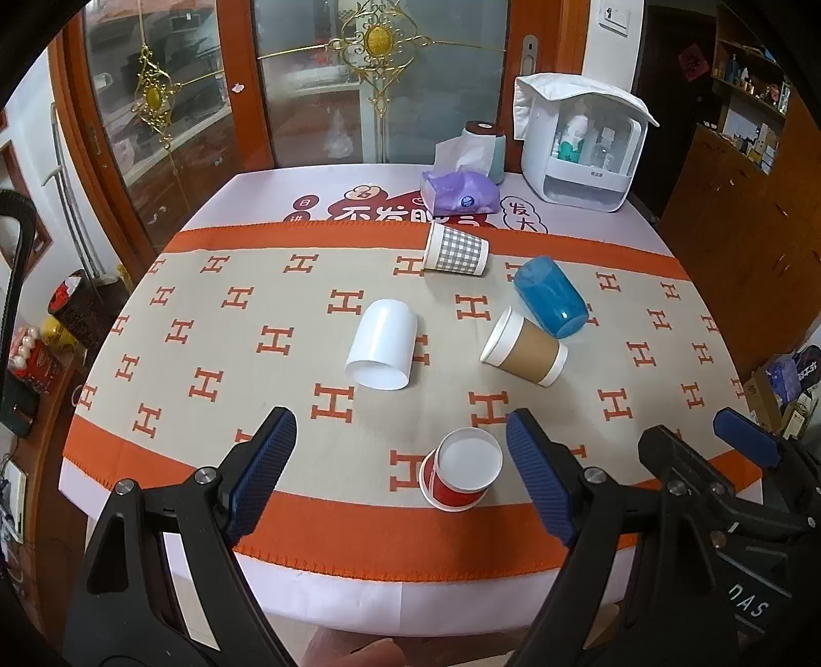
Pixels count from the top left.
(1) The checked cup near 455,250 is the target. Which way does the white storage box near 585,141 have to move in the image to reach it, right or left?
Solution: Left.
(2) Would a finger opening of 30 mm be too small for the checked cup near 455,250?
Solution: Yes.
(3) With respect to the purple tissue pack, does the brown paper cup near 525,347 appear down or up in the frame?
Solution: Down.
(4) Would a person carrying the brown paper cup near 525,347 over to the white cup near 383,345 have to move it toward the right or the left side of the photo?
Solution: Left.
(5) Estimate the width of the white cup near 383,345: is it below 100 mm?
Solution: Yes.
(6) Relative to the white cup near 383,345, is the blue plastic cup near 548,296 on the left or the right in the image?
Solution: Right.
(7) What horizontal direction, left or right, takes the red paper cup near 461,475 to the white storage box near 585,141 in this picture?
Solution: Right.
